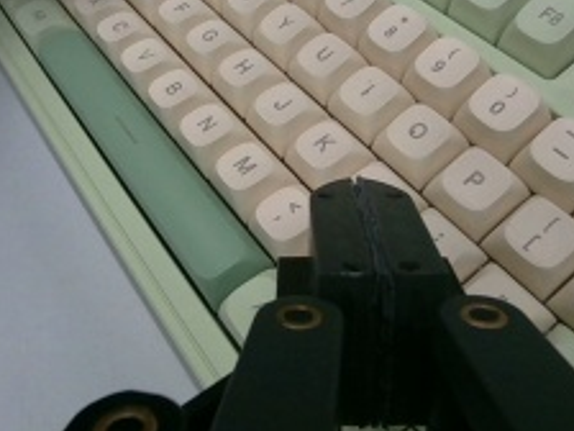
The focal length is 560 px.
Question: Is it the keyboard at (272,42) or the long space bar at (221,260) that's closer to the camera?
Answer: The long space bar.

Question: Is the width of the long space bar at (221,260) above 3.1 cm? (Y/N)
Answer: N.

